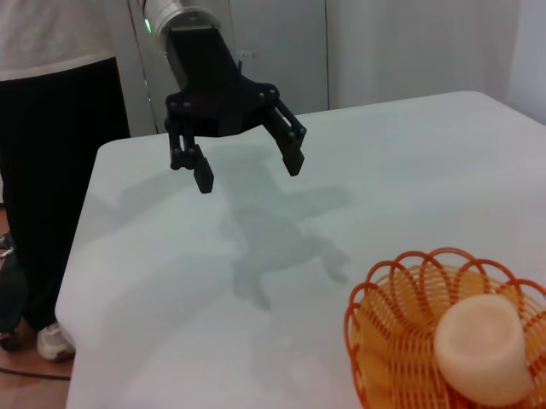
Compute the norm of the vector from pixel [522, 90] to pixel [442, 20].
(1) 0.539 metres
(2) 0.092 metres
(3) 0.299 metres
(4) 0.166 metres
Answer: (3) 0.299 metres
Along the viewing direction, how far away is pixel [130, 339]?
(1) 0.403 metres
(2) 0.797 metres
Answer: (1) 0.403 metres
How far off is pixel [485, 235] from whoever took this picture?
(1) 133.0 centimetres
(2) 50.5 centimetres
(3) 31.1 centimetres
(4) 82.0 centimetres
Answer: (2) 50.5 centimetres
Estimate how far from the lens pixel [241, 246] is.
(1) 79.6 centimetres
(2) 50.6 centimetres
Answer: (2) 50.6 centimetres
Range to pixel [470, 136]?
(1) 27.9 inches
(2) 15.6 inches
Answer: (1) 27.9 inches
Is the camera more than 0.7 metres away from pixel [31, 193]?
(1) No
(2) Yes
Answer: (2) Yes
